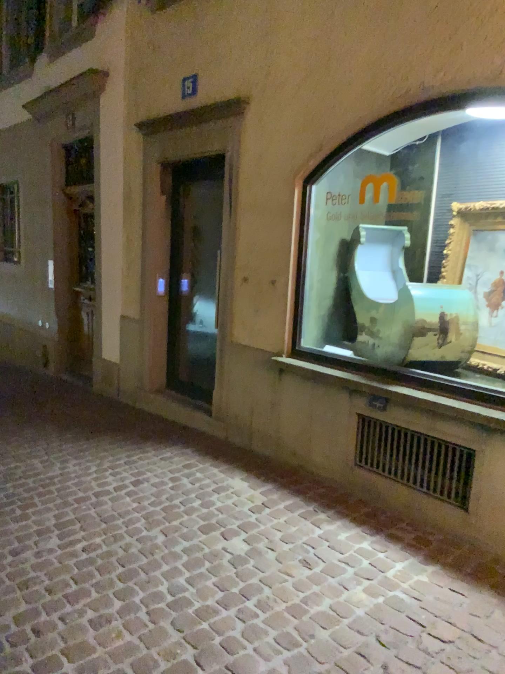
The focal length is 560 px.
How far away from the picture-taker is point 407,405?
2.93 meters

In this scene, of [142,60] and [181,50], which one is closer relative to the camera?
[181,50]

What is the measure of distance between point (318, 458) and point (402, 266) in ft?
4.06

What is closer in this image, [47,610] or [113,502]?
[47,610]

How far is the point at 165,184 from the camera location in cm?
477

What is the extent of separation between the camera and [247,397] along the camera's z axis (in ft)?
12.7

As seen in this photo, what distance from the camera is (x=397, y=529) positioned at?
273cm

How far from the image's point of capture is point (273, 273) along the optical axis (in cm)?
363

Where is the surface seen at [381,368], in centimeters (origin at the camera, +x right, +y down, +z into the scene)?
(73, 22, 317)

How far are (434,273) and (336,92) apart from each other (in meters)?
1.16

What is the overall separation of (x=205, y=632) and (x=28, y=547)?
1.02 meters

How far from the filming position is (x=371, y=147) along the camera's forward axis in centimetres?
369

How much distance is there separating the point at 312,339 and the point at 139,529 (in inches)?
66.8

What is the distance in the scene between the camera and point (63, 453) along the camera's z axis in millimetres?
3775

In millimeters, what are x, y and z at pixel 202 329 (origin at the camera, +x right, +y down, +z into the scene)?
(-431, -4, 4941)

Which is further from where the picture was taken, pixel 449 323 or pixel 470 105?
pixel 449 323

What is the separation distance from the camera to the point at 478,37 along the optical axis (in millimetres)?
2543

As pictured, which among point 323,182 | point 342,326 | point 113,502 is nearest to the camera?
point 113,502

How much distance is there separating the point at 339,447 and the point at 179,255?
244 centimetres

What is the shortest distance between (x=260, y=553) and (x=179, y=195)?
328 centimetres

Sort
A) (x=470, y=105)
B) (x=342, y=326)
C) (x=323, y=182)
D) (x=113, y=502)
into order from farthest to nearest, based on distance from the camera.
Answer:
(x=342, y=326)
(x=323, y=182)
(x=113, y=502)
(x=470, y=105)

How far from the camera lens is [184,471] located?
3.45 m

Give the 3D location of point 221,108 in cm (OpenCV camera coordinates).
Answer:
(-21, -154, 389)
